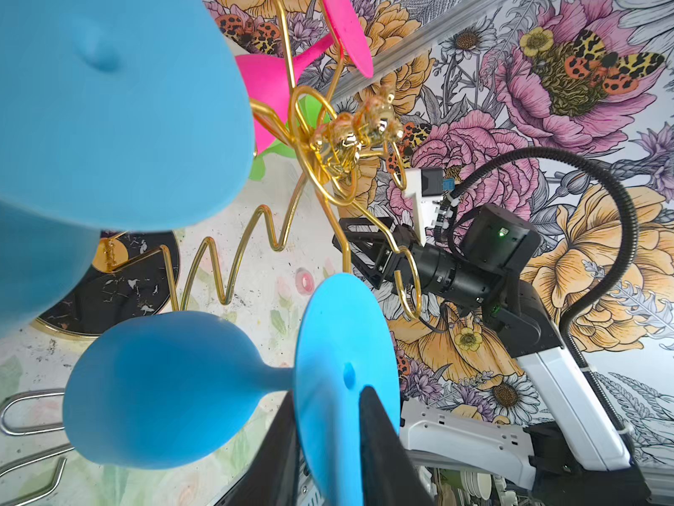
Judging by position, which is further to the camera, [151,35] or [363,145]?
[363,145]

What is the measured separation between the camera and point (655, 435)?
607mm

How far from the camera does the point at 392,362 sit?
5.45 inches

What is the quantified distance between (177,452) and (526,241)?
1.174 ft

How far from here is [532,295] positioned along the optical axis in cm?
36.9

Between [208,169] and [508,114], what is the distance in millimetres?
804

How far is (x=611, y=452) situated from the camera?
360mm

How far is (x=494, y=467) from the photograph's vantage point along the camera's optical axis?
1.453ft

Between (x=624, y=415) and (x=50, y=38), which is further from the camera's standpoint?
(x=624, y=415)

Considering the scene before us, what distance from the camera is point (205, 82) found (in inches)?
2.97

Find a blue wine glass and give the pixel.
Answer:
(166, 389)

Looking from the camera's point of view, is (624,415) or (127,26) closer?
(127,26)

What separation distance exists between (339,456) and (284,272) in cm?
48.1

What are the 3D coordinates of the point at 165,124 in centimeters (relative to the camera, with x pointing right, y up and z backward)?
(-3.9, 2.7, -6.3)

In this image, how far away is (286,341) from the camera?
20.60 inches

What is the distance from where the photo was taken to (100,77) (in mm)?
54

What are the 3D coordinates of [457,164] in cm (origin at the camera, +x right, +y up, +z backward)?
(31.2, 21.7, -73.8)

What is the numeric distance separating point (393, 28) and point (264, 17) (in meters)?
0.32
